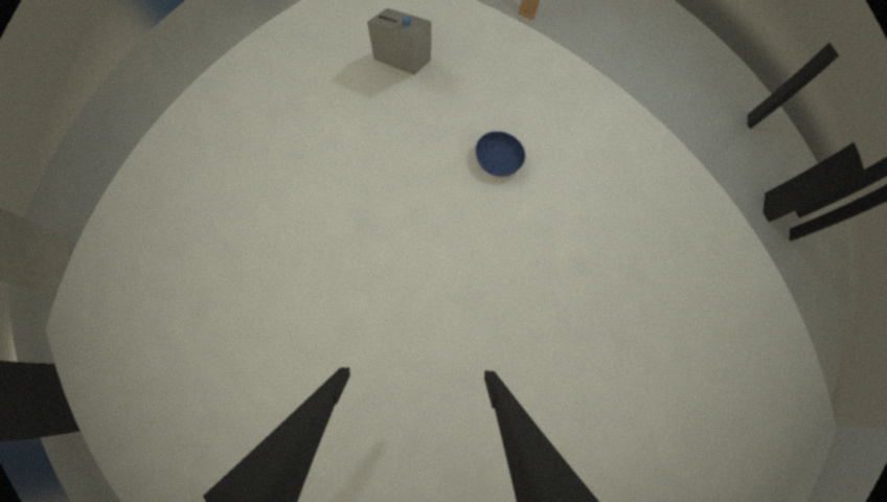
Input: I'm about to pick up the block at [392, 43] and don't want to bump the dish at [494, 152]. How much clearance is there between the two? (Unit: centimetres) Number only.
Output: 12.3
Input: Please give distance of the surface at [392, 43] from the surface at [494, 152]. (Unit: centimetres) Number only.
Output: 17.3
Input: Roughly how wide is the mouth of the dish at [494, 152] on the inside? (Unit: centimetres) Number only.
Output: 4.9
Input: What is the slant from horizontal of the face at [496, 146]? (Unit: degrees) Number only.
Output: 0
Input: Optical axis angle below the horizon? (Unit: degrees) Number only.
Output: 76
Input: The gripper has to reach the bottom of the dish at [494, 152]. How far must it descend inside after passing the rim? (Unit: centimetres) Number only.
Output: 0.8
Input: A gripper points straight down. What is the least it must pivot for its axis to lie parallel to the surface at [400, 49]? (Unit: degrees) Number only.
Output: 0
